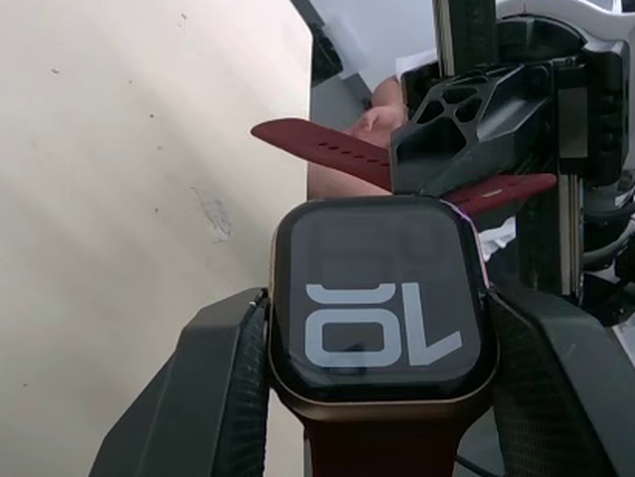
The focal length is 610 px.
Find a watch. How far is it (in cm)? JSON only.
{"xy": [383, 346], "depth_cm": 8.8}
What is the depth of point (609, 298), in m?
0.32
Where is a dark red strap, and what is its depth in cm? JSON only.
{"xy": [380, 473], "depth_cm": 8.7}
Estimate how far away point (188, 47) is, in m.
0.31
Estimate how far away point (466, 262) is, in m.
0.10
